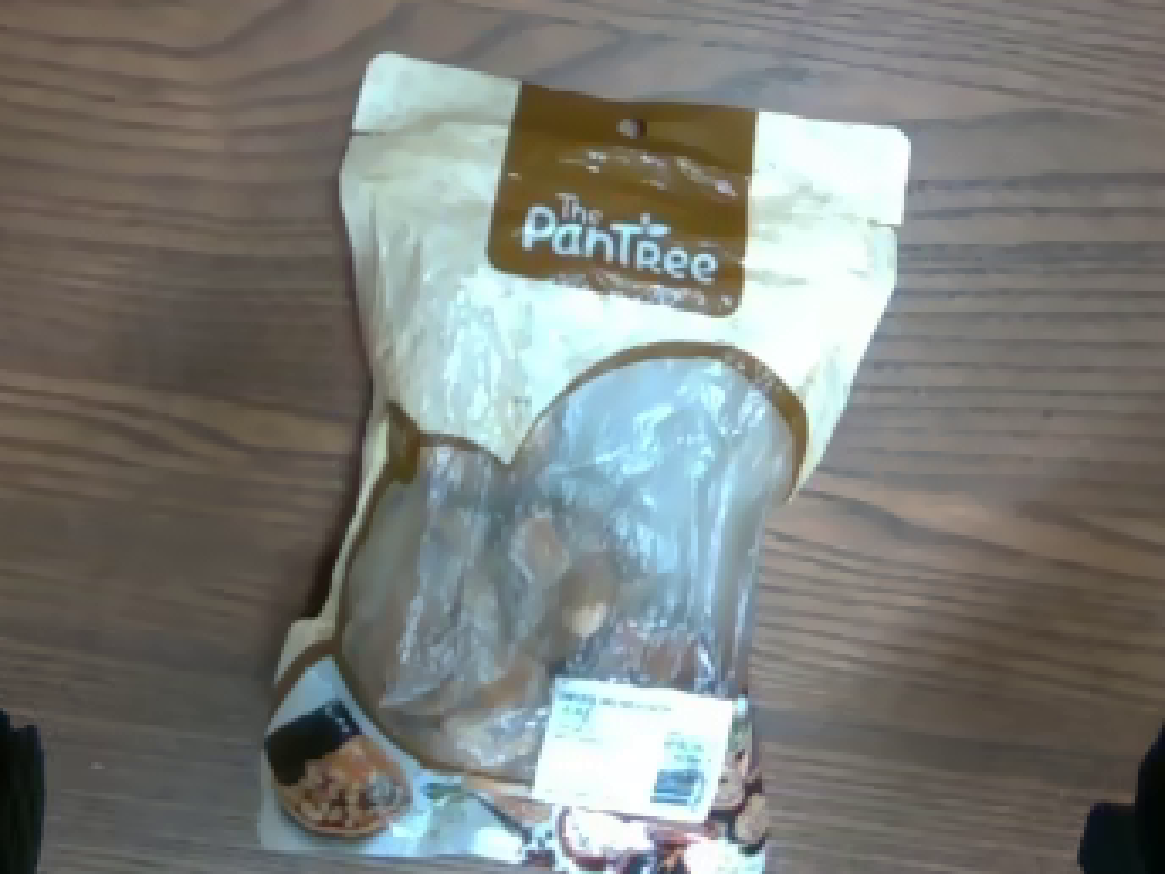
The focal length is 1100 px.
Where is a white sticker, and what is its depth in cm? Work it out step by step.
Location: (641, 753)
Opposite edges: (543, 736), (727, 763)
Size in pixels = √((727 − 543)² + (763 − 736)²) = 186 px
Real size ≈ 5.1 cm
Depth = focal length × real size / size in pixels = 1100 × 5.1 / 186 = 30.2 cm
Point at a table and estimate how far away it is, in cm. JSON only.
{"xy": [1159, 167], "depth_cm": 33.8}
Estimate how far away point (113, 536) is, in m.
0.321
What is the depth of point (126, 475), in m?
0.321
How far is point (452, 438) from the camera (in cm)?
29.2
